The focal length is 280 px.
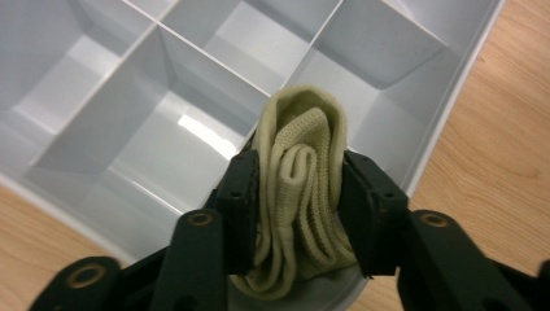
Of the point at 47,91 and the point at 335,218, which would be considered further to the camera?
the point at 47,91

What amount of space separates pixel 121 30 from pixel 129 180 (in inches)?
3.26

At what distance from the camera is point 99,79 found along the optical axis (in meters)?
0.17

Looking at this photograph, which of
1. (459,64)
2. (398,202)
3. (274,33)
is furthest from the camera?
(274,33)

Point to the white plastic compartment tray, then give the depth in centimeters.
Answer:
[448, 97], 11.6 centimeters

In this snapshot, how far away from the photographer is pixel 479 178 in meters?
0.20

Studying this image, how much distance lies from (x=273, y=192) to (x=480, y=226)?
0.588 feet

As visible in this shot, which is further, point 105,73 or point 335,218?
point 105,73

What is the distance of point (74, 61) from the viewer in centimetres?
16.6

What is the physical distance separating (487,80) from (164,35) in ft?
0.76

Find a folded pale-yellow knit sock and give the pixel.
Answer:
(301,195)

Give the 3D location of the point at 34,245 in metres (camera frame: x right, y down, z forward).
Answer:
(-0.128, 0.048, 0.149)

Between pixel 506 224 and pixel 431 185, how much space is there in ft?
0.20

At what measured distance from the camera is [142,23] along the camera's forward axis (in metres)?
0.13

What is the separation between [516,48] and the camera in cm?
22.7

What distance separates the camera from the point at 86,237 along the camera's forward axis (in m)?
0.15

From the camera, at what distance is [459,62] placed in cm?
12.5

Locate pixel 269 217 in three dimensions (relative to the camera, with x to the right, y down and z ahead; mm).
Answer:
(-2, 20, 89)

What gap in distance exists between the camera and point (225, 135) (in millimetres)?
173
